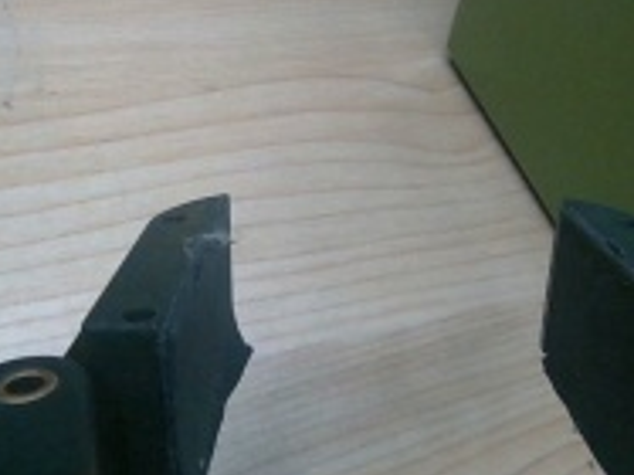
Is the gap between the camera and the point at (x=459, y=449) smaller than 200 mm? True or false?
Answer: True.
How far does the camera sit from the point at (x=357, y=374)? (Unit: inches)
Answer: Approx. 6.3 in.
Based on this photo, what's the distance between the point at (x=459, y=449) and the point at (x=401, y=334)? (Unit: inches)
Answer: Approx. 1.1 in.
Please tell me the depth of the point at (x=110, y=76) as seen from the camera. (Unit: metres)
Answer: Approx. 0.206 m.
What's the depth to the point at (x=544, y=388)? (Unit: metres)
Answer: Approx. 0.164 m.
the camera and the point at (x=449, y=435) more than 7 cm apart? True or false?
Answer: True.
